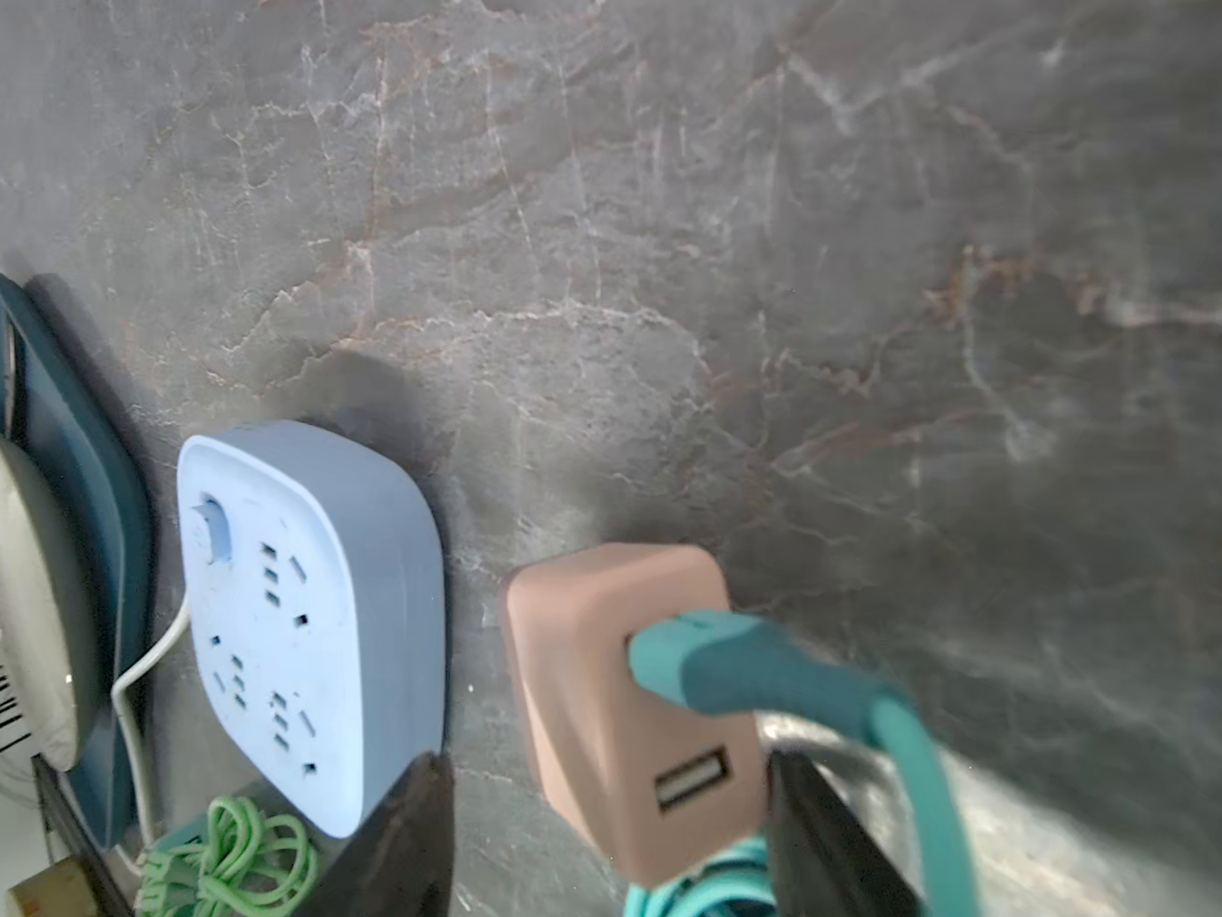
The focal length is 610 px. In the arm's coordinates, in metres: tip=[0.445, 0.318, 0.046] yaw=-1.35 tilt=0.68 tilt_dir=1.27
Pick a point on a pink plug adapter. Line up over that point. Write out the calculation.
Pink plug adapter: at (625, 696)
Going straight down, the gripper lands at: (612, 784)
Gap right in the image ≈ 0.001 m
Gap up in the image ≈ 0.013 m
Image right, in the arm's axes = (cos(yaw), sin(yaw)) = (cos(-1.35), sin(-1.35)) = (0.219, -0.976)
Image up, in the arm's axes = (-sin(yaw), cos(yaw)) = (0.976, 0.219)
Move = gap right × image right + gap up × image up = 0.001 × (0.219, -0.976) + 0.013 × (0.976, 0.219) = (0.013, 0.002) m
Goal = tip + move = (0.445, 0.318) + (0.013, 0.002) = (0.458, 0.320) m
Length of the move = √(0.013² + 0.002²) = 0.013 m
Already lined up (within 0.02 m)? 0.013 < 0.02, so yes
